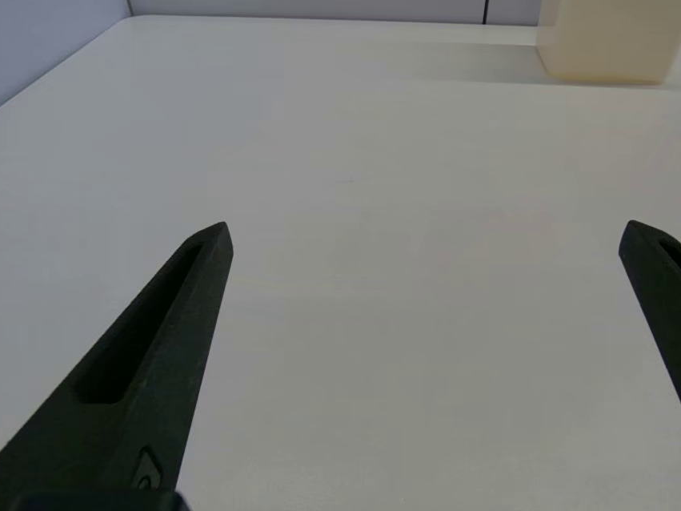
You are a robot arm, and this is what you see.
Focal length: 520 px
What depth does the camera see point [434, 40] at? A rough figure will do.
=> 537 mm
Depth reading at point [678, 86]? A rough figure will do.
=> 436 mm
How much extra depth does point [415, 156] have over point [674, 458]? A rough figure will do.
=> 177 mm
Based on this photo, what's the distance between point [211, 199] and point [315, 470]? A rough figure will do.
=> 192 mm
